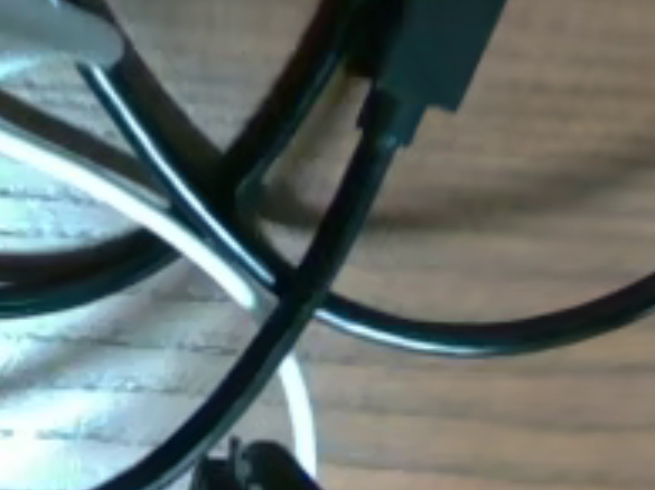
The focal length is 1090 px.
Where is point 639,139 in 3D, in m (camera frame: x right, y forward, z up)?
(0.042, 0.164, 0.015)

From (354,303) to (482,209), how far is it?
2.2cm

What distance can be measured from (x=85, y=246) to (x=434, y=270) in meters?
0.051

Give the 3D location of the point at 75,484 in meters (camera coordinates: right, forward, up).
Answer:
(-0.037, 0.160, -0.035)

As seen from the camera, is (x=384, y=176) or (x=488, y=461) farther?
(x=488, y=461)

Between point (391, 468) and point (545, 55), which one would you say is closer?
point (545, 55)

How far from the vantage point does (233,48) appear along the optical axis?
0.135 m

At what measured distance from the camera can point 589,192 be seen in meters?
0.166

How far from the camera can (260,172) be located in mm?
143

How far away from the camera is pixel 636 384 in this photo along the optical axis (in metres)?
0.188

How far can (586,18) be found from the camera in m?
0.151

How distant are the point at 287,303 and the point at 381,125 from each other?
2.7cm

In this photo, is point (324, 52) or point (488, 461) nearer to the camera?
point (324, 52)

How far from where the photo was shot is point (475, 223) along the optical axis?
0.161 meters

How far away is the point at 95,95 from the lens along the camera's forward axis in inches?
5.17

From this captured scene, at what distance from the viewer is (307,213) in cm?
15.1

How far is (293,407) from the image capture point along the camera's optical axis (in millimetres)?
166

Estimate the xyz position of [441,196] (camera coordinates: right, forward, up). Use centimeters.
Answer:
(1.5, 15.7, 0.7)

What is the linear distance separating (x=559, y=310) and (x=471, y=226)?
2.3cm
